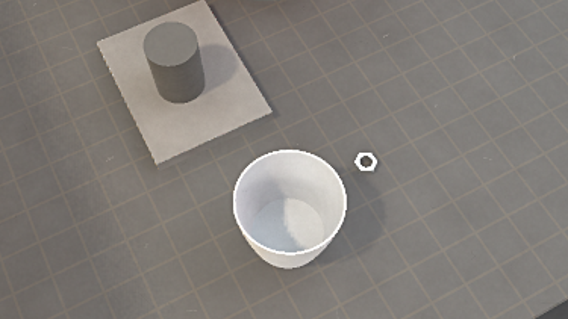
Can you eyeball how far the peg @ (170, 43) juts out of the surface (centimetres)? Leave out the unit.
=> 6.3
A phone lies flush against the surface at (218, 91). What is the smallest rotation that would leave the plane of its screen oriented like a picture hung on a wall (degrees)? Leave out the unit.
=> 90
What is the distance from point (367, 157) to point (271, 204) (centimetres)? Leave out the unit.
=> 10.5
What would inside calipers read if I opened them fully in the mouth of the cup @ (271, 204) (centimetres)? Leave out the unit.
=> 8.9
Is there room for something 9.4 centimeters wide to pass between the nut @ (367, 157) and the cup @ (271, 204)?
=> No
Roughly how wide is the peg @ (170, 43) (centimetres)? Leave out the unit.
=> 5.0
